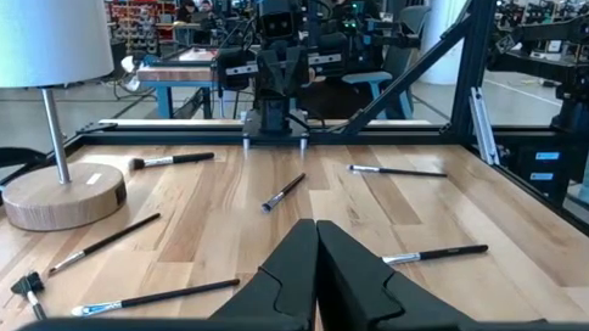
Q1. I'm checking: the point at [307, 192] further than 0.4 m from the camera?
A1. Yes

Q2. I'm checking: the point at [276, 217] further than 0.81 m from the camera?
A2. No

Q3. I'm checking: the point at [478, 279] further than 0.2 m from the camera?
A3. Yes

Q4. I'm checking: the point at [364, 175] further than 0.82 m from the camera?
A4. No

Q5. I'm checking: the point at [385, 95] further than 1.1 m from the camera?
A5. No

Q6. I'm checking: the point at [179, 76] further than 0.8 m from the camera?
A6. Yes

